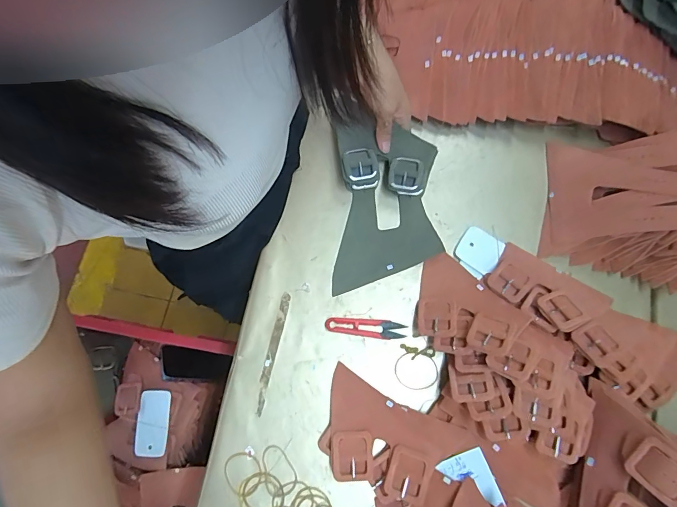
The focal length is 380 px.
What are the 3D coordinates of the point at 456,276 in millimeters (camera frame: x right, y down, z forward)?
(156, 31, 500)

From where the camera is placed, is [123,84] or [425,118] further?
[425,118]

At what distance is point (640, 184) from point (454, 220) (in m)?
0.224

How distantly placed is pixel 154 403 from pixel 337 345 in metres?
0.377

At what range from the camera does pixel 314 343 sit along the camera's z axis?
475mm

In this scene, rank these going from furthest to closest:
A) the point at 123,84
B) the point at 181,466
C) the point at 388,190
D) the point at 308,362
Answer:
the point at 181,466 → the point at 388,190 → the point at 308,362 → the point at 123,84

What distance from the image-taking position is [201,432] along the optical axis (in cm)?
66.3

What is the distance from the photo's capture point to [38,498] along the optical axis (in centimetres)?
29.1

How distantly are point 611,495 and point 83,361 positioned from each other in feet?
1.723

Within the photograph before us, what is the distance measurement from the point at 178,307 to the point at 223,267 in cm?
78.1

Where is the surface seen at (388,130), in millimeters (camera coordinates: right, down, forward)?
(67, -164, 505)

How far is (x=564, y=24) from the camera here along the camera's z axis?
1.692ft

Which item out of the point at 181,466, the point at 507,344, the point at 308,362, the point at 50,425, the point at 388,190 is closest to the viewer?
the point at 50,425

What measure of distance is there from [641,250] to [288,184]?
0.464m

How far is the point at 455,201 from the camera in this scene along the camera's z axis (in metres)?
0.530

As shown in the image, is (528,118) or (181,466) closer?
(528,118)

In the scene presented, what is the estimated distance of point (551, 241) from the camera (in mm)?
517

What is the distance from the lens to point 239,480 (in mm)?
432

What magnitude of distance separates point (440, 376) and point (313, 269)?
210 mm

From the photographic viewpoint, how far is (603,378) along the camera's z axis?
1.451 ft

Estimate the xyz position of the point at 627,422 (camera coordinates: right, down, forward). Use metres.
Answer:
(0.308, 0.180, 0.403)

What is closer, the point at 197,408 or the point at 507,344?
the point at 507,344

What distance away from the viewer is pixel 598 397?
440mm
